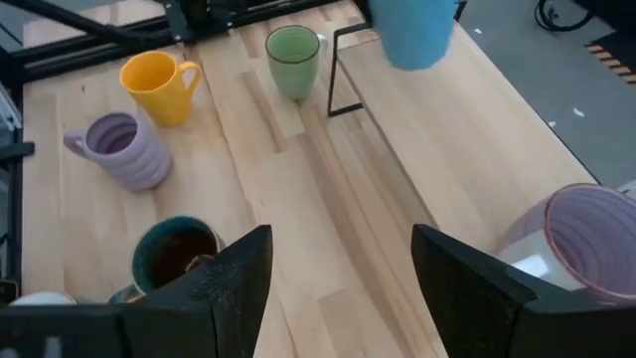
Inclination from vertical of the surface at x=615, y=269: 3°
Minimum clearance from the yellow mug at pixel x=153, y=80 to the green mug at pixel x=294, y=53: 11 cm
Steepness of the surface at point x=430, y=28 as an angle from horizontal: 88°
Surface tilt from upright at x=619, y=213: 21°
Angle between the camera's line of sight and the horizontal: 63°
